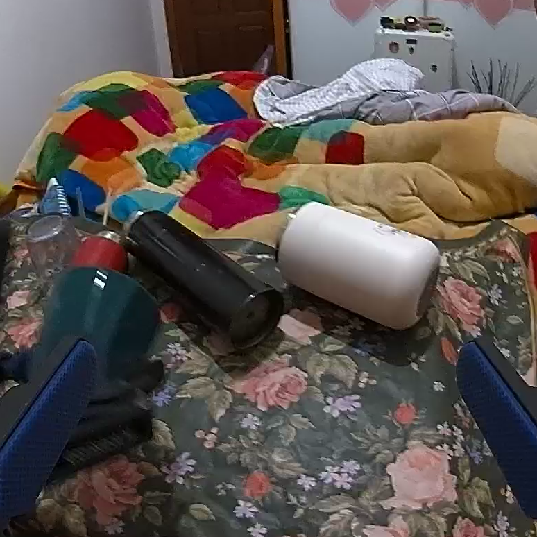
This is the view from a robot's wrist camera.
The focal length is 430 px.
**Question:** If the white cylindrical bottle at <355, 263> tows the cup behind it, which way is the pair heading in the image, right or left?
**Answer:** right

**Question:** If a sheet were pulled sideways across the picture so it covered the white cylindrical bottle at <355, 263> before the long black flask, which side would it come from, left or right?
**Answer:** right

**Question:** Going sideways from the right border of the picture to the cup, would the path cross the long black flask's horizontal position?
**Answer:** yes

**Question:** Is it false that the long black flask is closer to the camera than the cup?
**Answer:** yes

